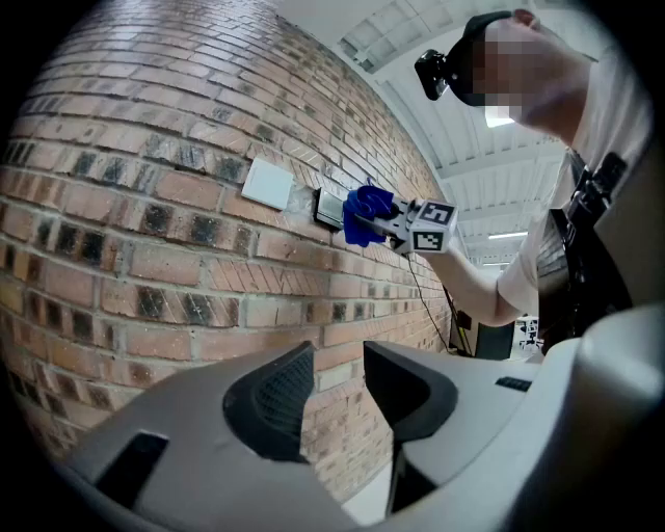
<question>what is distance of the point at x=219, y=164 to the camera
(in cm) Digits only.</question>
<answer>21.3</answer>
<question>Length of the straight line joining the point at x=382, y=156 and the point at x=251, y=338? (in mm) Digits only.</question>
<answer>801</answer>
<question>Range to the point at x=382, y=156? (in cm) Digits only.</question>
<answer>60.6</answer>
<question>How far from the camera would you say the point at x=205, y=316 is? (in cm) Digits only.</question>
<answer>19.7</answer>
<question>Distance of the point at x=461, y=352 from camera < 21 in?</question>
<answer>No.</answer>
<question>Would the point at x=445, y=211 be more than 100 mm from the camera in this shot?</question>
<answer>Yes.</answer>
